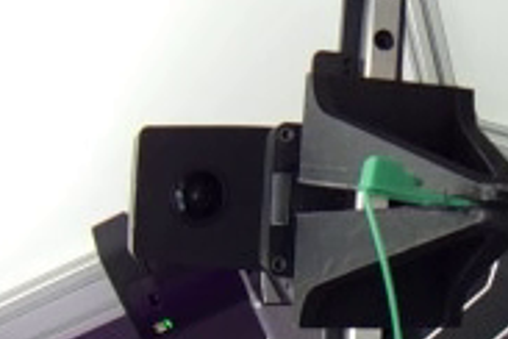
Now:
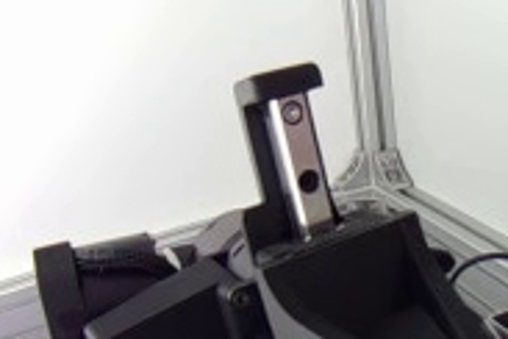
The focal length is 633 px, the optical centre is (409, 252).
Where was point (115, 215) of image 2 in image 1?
hidden
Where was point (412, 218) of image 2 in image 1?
moved
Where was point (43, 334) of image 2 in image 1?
[116, 309]
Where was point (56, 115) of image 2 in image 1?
[114, 88]
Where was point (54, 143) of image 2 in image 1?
[114, 116]
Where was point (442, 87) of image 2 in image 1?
[492, 12]
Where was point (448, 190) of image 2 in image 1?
out of view
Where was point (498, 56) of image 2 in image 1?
out of view
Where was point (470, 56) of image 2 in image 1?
out of view
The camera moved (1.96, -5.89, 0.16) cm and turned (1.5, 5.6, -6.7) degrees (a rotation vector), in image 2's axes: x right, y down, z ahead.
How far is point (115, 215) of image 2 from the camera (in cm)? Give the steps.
In image 1: hidden, so can't triangulate
Depth by eye ~ 69.9 cm
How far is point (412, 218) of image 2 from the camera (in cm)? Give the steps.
In image 1: it moved, so can't triangulate
Depth by eye ~ 17.6 cm
